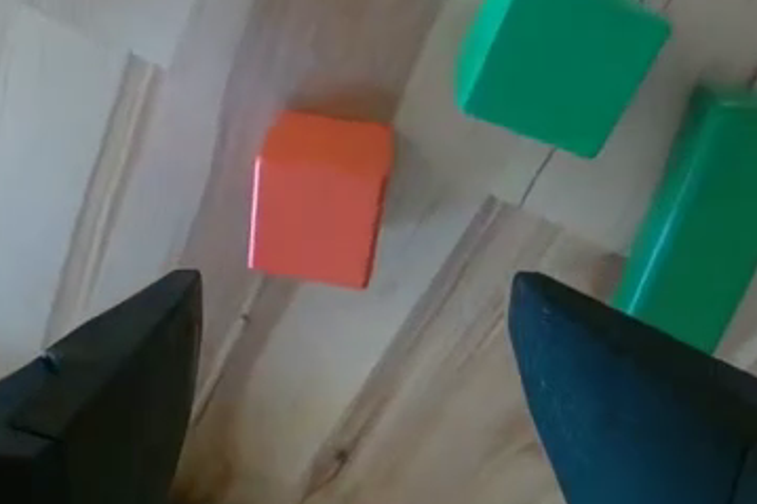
Would the green bar sit on the left once the photo is rotated through 180 degrees?
A) no
B) yes
-> B
To keep clear of the green bar, which way should the gripper head, right or left, from the camera's view?
A) right
B) left
-> B
In the camera view, does sliding the red cube at [319, 197] away from the green cube at [557, 51] mean moving it left or right?
A) left
B) right
-> A
To widen the gap between the green cube at [557, 51] and the red cube at [319, 197] by nudging only the red cube at [319, 197], which side of the red cube at [319, 197] do you touch, right or left, in the camera's view?
A) right
B) left
-> A
